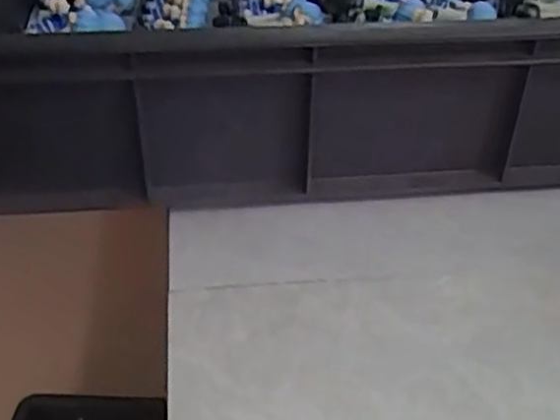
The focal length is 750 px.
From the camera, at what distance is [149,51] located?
419 millimetres

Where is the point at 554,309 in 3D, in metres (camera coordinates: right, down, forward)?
(0.161, 0.058, 0.430)

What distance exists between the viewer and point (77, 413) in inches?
47.31

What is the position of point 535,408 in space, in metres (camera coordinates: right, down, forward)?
(0.128, 0.099, 0.364)

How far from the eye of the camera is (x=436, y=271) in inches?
17.69

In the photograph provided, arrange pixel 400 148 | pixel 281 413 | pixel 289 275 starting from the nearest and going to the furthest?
pixel 281 413
pixel 289 275
pixel 400 148

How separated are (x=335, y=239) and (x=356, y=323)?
2.87 inches

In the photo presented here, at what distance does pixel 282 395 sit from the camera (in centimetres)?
37.2

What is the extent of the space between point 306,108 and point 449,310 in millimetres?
149

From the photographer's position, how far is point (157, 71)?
1.397 ft

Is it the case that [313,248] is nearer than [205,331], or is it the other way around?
[205,331]

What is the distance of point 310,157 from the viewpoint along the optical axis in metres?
0.49

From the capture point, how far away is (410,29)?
0.44 meters

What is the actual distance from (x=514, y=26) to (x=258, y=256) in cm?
20.4

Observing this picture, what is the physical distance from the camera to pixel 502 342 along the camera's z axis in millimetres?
403

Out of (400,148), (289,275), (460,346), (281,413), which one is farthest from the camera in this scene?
(400,148)

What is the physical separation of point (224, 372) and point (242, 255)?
92mm

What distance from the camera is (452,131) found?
485 mm

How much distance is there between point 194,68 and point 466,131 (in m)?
0.18

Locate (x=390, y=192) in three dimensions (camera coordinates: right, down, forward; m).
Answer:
(0.075, -0.011, 0.506)

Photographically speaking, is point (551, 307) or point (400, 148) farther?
point (400, 148)

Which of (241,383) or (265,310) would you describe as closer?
(241,383)

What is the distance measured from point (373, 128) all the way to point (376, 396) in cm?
18.1
